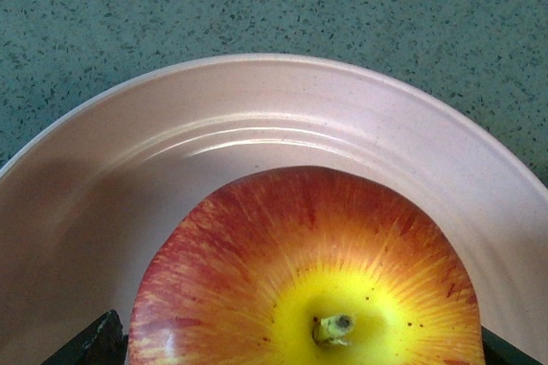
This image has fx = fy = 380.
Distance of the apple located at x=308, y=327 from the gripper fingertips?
About 34 mm from the apple located at x=308, y=327.
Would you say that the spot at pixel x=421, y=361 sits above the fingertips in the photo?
No.
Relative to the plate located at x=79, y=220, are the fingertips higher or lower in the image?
In the image, the fingertips appear lower than the plate located at x=79, y=220.
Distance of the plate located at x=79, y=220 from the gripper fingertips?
About 70 mm from the plate located at x=79, y=220.
